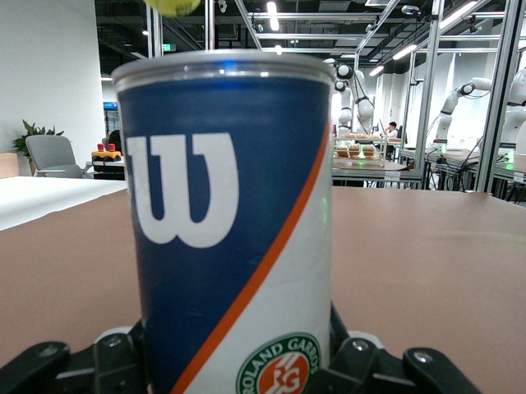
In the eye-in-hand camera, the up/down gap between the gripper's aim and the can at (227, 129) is 87 mm up.
